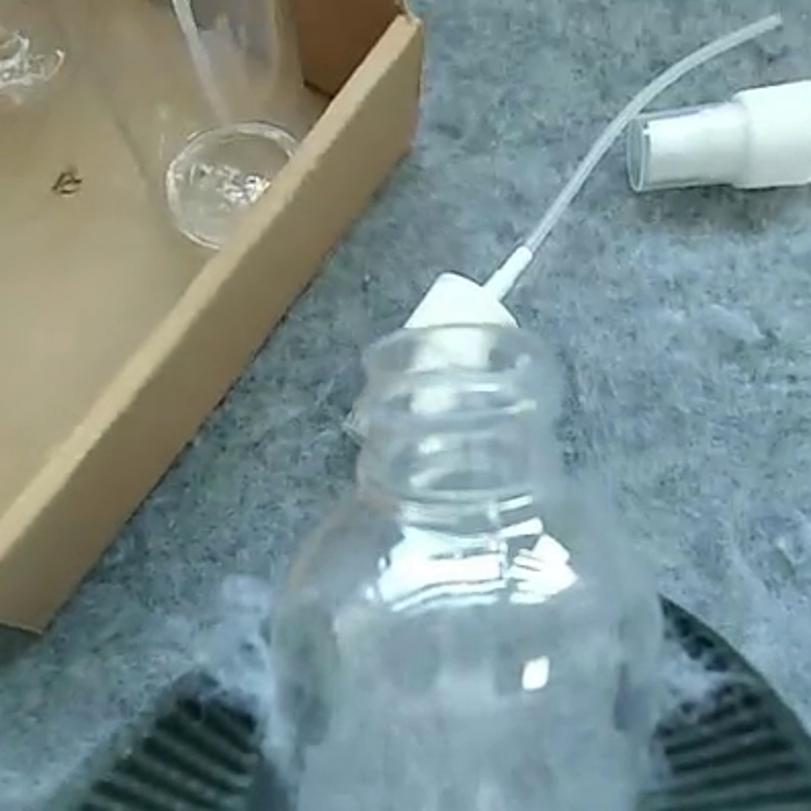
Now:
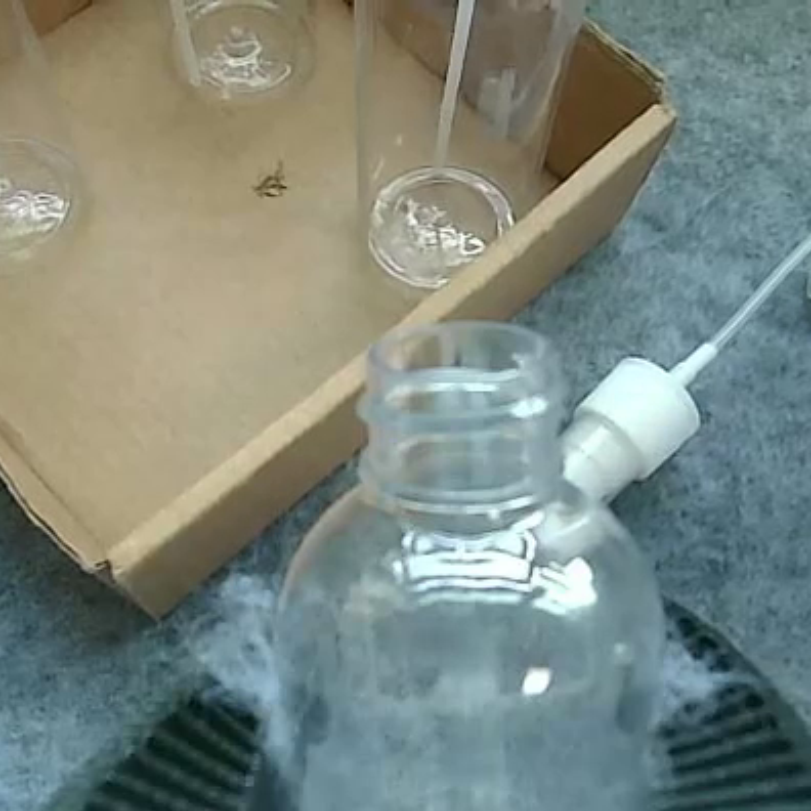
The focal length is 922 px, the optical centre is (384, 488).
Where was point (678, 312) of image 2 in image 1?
[490, 214]
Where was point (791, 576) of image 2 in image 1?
[640, 450]
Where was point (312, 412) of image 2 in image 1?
[117, 406]
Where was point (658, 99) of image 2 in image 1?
[401, 10]
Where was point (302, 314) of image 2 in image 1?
[122, 303]
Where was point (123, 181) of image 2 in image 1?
out of view
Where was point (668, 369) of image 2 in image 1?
[490, 275]
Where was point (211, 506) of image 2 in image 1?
[38, 519]
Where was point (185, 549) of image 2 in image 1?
[30, 564]
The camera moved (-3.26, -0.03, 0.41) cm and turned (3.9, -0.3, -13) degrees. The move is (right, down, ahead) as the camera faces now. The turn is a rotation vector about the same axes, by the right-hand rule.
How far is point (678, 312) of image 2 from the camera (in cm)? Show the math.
In image 1: (490, 214)
Lens distortion: small
Corrected for the turn = (490, 214) rotated by (-3.9, 0.3, 13) degrees = (544, 311)
Disparity in x = 544 - 678 = -134 px
Pixels from centre = 544 - 384 = 160 px
Depth = (focal length · move right - pixels from centre · move ahead) / disparity = (922 · (-3.26) - 160 · 0.41) / (-134) = (-3005.72 - 65.6) / (-134) = -3071.32 / (-134) = 22.9 cm
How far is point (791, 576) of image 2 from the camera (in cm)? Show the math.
In image 1: (640, 450)
Lens distortion: small
Corrected for the turn = (640, 450) rotated by (-3.9, 0.3, 13) degrees = (640, 572)
Disparity in x = 640 - 791 = -151 px
Pixels from centre = 640 - 384 = 256 px
Depth = (focal length · move right - pixels from centre · move ahead) / disparity = (922 · (-3.26) - 256 · 0.41) / (-151) = (-3005.72 - 104.96) / (-151) = -3110.68 / (-151) = 20.6 cm
